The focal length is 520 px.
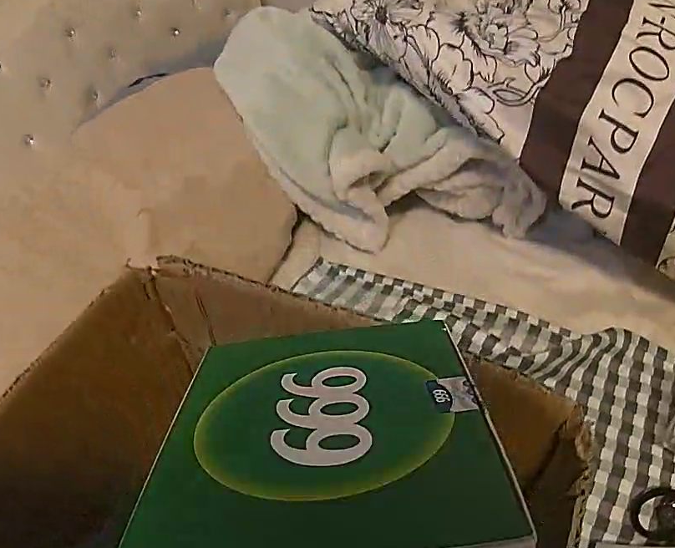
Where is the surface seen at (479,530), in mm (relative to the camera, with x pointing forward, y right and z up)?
(75, 24, -42)

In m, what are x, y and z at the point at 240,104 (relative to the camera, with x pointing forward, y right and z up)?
(0.506, -0.098, 0.177)

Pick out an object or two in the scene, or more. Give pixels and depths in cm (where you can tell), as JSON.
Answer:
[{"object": "checked blanket", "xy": [621, 402], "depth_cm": 32.8}, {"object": "dark ring", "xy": [660, 513]}]

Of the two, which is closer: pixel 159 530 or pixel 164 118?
pixel 159 530

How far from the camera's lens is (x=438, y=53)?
1.377ft

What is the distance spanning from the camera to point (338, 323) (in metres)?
0.213

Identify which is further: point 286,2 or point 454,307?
point 286,2

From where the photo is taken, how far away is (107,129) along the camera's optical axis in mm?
519

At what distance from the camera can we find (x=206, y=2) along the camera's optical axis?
1.201 meters

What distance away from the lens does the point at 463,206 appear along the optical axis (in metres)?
0.525

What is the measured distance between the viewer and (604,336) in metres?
0.348

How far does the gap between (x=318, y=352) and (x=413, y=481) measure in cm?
5.9

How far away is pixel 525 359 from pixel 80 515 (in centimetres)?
31.4

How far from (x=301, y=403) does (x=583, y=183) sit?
0.340 metres

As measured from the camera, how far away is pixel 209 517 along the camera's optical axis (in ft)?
0.276

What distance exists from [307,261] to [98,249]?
0.648 feet

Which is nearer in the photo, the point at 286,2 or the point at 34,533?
the point at 34,533

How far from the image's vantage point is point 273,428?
0.361 ft
